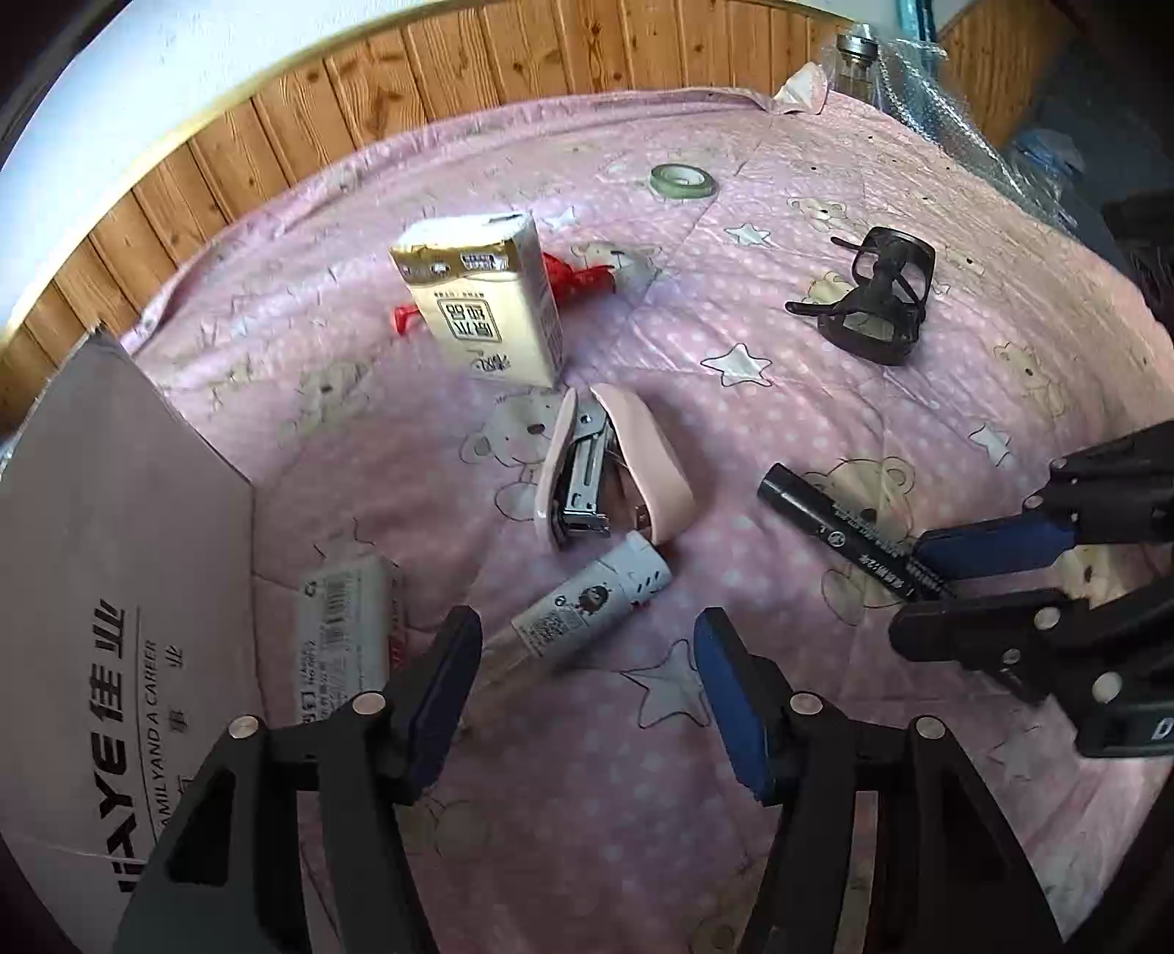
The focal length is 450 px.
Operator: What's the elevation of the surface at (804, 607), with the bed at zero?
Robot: Its height is 0.0 cm.
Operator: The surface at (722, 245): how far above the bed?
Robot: It's 0.0 cm up.
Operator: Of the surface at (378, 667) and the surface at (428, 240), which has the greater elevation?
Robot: The surface at (428, 240) is higher.
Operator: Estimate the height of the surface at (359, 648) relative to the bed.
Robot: It's 1.6 cm up.
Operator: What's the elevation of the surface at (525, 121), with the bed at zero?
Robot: It's 2.3 cm up.
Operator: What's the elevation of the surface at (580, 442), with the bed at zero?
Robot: It's 1.7 cm up.
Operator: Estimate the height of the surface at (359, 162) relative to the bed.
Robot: Its height is 4.7 cm.
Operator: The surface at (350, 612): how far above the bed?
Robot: Its height is 1.6 cm.
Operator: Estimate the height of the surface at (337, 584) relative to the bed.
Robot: It's 1.6 cm up.
